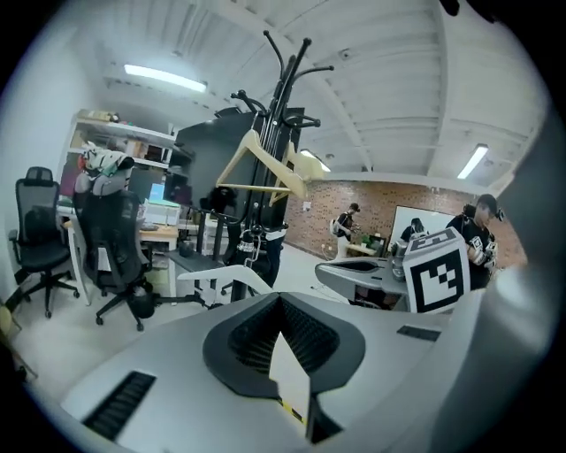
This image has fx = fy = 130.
| the spot at (208, 171) depth value | 0.77 m |
| the spot at (175, 198)-the spot at (345, 276) closer to camera | the spot at (345, 276) |
| the spot at (357, 241) range from camera | 3.17 m |
| the spot at (357, 241) to the spot at (208, 171) straight line | 3.53 m |
